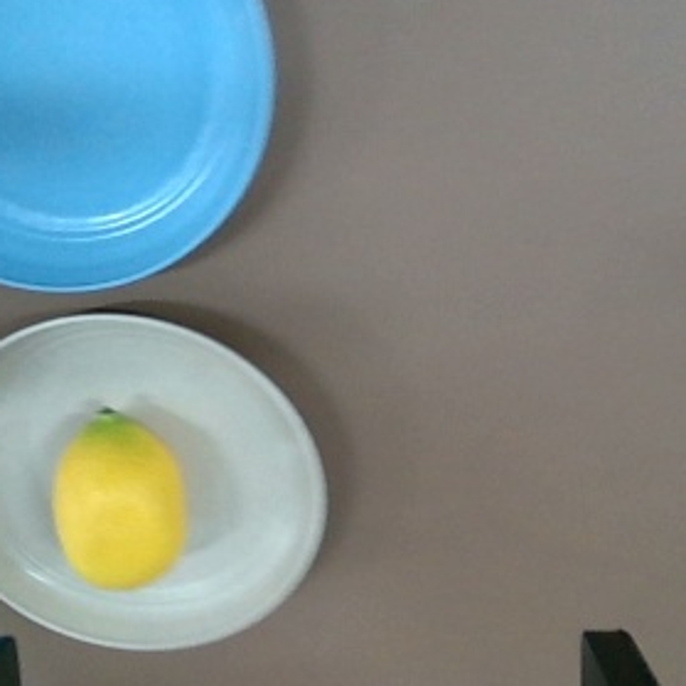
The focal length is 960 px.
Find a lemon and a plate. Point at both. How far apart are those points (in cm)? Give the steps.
Lemon: pixel (119, 495), depth ≈ 43.7 cm
Plate: pixel (20, 402), depth ≈ 46.6 cm
Offset in the image plane ≈ 6.9 cm
Depth offset = 46.6 - 43.7 = 2.9 cm
Distance = √(offset in the image plane² + depth offset²) = √(6.9² + 2.9²) = 7.5 cm
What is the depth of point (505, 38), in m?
0.411
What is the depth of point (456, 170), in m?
0.434
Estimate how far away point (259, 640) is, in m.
0.535
